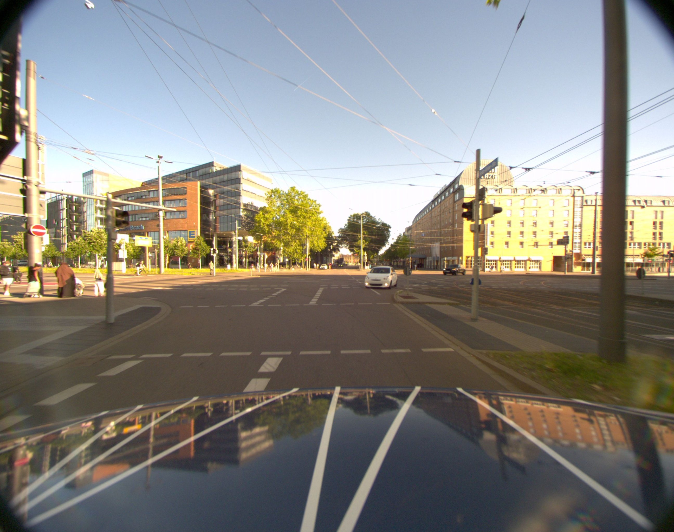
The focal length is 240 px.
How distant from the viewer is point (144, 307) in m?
9.83

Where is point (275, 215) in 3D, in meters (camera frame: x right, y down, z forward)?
(-14.32, -12.17, 54.08)

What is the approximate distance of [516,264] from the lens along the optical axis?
61857 mm

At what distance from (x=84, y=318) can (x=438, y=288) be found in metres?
16.9

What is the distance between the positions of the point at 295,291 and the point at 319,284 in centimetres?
446

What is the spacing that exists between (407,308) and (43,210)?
1870 cm

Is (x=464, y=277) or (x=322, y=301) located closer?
(x=322, y=301)

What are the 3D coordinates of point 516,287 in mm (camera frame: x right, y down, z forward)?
(12142, 1300, 16164)

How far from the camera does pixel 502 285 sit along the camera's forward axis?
17.8 meters

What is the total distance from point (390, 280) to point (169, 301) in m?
12.2

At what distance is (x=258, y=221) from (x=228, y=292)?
44294mm

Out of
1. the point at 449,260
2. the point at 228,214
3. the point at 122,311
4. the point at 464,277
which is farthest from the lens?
the point at 449,260

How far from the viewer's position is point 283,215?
176ft

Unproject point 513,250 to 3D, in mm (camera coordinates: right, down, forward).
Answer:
(45763, -4728, 61789)

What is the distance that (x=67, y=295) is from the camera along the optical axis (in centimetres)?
1122

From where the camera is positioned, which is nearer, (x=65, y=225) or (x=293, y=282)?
(x=293, y=282)

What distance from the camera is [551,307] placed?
358 inches

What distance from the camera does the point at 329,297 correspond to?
38.3 ft

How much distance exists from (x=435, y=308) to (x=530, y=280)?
1999 cm

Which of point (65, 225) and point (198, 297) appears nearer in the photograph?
point (198, 297)

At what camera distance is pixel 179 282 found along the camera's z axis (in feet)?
66.1

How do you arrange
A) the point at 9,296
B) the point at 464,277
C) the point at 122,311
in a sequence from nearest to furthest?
the point at 122,311
the point at 9,296
the point at 464,277

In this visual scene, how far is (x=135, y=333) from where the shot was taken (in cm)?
619
